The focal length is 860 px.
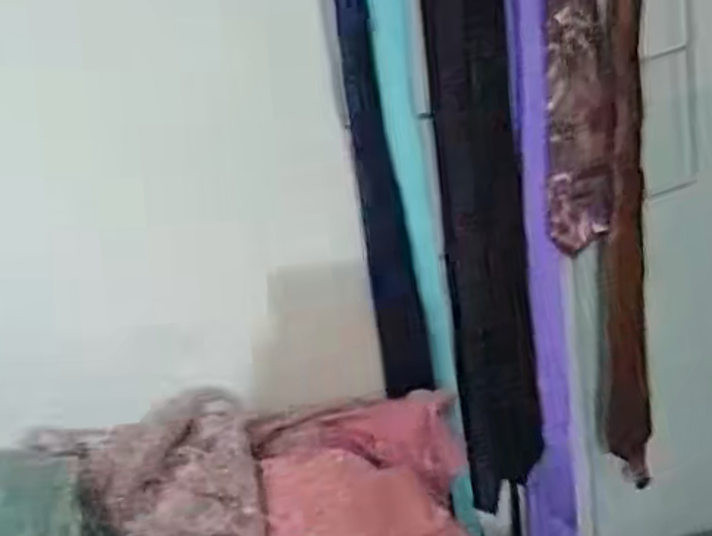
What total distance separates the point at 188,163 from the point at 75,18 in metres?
0.197

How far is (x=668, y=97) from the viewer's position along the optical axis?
1.029 m

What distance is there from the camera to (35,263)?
1.011 m

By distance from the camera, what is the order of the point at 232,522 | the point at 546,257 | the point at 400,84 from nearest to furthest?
1. the point at 232,522
2. the point at 400,84
3. the point at 546,257

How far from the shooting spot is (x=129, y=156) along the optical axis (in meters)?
1.062

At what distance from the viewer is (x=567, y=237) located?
0.967 m

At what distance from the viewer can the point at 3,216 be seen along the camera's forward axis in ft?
3.282

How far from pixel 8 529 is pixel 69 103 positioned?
498 millimetres

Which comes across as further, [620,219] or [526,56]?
[620,219]

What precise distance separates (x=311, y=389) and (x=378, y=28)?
1.418ft

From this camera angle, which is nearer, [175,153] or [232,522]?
[232,522]

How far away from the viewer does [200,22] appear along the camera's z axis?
108.7 centimetres

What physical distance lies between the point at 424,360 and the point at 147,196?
0.387 m

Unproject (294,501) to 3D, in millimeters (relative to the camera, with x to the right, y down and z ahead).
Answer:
(-58, 219, 800)

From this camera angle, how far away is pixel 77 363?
1.012 metres

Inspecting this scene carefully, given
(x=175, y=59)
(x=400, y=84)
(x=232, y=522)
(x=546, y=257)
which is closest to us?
(x=232, y=522)

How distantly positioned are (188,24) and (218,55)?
0.154ft

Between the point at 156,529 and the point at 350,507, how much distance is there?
17.3 centimetres

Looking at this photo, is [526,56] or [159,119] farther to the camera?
[159,119]

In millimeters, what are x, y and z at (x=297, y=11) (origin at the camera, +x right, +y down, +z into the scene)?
(-68, -311, 1097)

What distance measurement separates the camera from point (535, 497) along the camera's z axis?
1117 millimetres

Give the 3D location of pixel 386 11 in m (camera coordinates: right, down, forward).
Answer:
(0.032, -0.244, 0.850)

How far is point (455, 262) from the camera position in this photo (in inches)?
38.21
